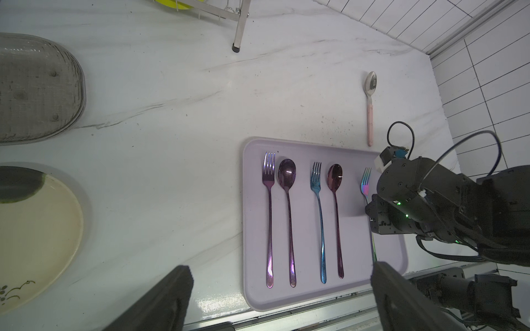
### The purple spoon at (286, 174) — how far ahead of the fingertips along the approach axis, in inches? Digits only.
9.4

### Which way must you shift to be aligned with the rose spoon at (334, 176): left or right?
right

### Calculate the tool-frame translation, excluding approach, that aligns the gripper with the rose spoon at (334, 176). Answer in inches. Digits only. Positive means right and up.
+5.4, -4.2

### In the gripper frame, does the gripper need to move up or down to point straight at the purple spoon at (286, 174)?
down

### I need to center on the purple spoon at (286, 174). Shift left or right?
right

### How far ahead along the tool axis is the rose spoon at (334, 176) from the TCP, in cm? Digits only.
27.6

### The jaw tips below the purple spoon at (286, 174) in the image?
yes

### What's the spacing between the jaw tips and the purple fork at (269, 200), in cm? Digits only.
24.3

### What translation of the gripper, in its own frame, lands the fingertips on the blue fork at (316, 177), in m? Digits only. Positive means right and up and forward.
+0.097, -0.109, +0.274

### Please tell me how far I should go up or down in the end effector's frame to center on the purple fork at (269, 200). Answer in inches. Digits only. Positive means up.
-4.7

